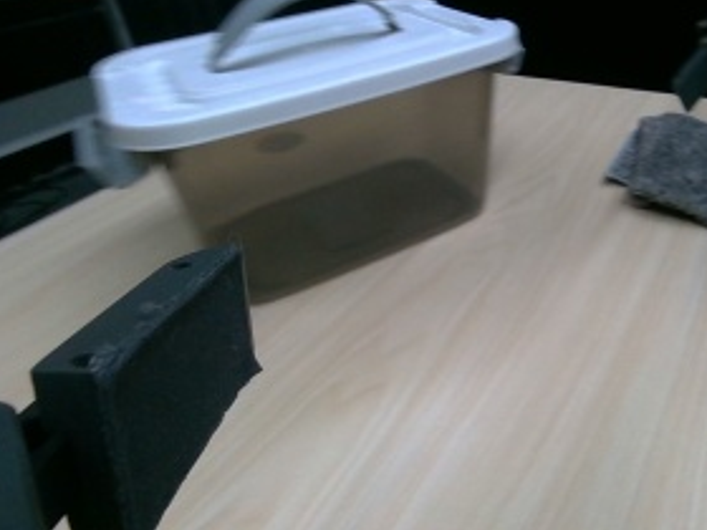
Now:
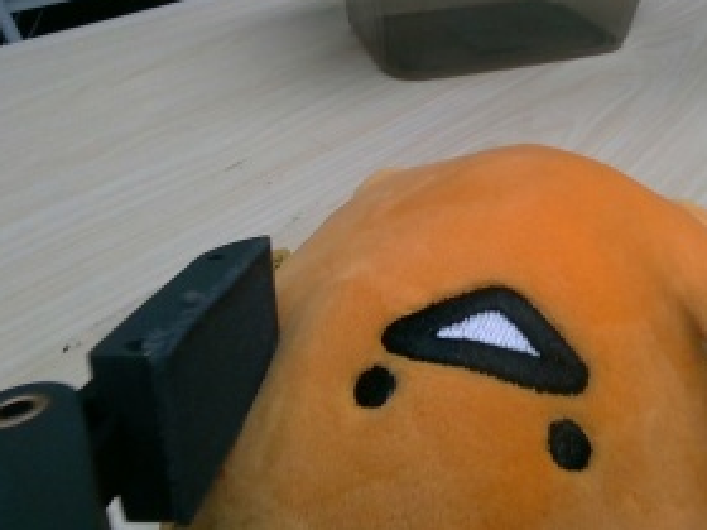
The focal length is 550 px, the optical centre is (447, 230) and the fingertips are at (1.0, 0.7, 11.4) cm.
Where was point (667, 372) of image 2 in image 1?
out of view
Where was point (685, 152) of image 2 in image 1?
[543, 355]
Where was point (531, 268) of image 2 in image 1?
out of view
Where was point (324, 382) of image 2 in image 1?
out of view
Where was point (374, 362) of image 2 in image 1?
out of view
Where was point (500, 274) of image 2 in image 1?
out of view
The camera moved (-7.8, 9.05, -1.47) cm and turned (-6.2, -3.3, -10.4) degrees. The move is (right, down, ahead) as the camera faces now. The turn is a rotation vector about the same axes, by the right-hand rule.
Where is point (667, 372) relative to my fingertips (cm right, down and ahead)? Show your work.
Same point in image 1: out of view, so can't triangulate
Depth ≈ 8.7 cm
Right of the camera = (x - centre x) · depth / focal length = (667 - 447) · 8.7 / 550 = 3.5 cm
Down from the camera = (y - centre y) · depth / focal length = (372 - 230) · 8.7 / 550 = 2.2 cm
From the fingertips = (right, down, depth) - fingertips = (3.5, 2.2, 8.7) - (1.0, 0.7, 11.4) = (2.5, 1.5, -2.7) cm
Between the fingers? maybe
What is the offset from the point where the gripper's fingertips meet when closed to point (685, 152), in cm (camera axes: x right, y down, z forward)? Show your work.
Same point in image 1: (543, 355)
Lens distortion: small
With the camera's turn undone = (543, 355) rotated by (6.2, 3.3, 10.4) degrees = (555, 313)
Shift in y = 313 - 152 = 161 px
Pixels from centre = 313 - 230 = 83 px
Depth = (focal length · move down - pixels from centre · move ahead) / shift = (550 · 9.05 - 83 · (-1.47)) / 161 = (4977.5 - (-122.01)) / 161 = 5099.51 / 161 = 31.7 cm
Right of the camera = (x - centre x) · depth / focal length = (685 - 447) · 31.7 / 550 = 13.7 cm
Down from the camera = (y - centre y) · depth / focal length = (152 - 230) · 31.7 / 550 = -4.5 cm
From the fingertips = (right, down, depth) - fingertips = (13.7, -4.5, 31.7) - (1.0, 0.7, 11.4) = (12.7, -5.2, 20.3) cm
Between the fingers? no
